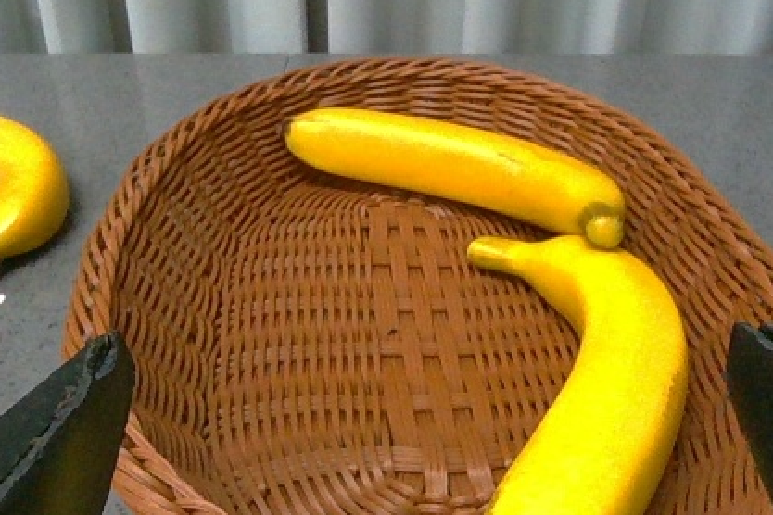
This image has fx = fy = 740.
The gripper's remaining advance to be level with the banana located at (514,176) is 23.7 centimeters.
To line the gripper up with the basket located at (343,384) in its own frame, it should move 1.0 centimeters to the left and 14.7 centimeters down.
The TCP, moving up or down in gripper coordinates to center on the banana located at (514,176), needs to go 10.9 centimeters down.
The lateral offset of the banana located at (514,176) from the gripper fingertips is 7.2 centimeters to the right.
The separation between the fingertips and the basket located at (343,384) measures 20.1 centimeters.
